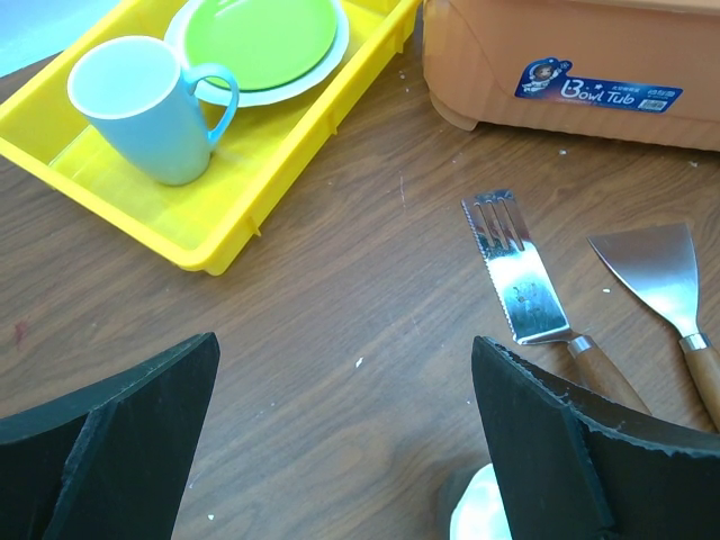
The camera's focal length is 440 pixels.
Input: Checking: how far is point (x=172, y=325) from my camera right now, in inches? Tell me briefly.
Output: The camera depth at point (x=172, y=325) is 14.1 inches.
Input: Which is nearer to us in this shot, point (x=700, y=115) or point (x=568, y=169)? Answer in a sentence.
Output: Measured from the camera, the closer of point (x=700, y=115) and point (x=568, y=169) is point (x=700, y=115).
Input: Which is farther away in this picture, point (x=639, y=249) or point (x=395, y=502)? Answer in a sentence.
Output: Looking at point (x=639, y=249) and point (x=395, y=502), the one further back is point (x=639, y=249).
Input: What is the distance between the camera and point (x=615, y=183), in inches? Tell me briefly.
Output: In camera coordinates, point (x=615, y=183) has a depth of 15.8 inches.
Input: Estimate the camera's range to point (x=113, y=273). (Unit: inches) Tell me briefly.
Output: The range from the camera to point (x=113, y=273) is 14.9 inches.
